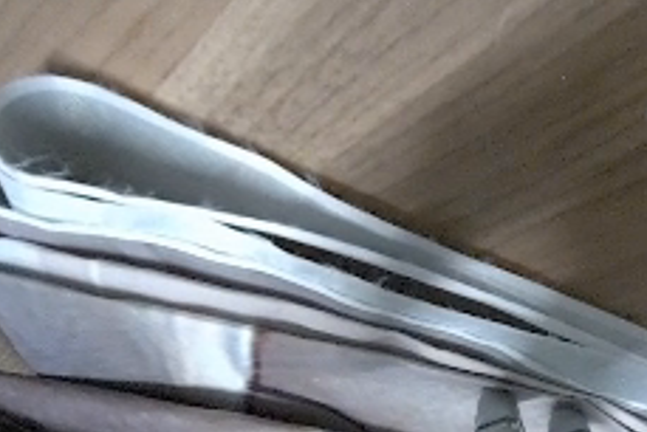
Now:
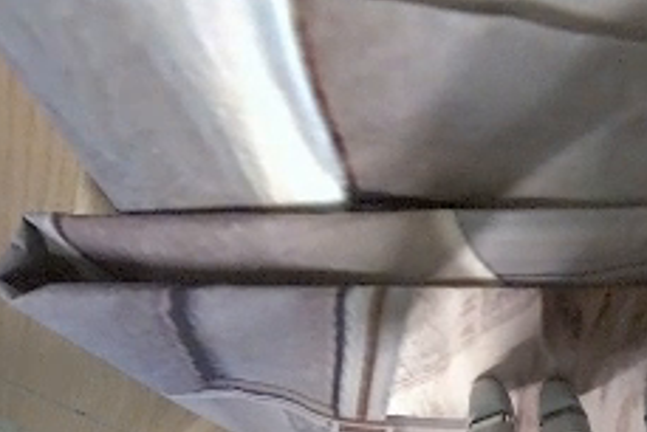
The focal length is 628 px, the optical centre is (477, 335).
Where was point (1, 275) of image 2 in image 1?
out of view
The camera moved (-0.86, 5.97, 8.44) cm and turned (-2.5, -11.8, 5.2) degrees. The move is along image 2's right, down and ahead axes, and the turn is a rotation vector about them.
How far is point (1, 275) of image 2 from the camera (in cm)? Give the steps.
Match in image 1: out of view, so can't triangulate
Depth by eye ~ 22.8 cm
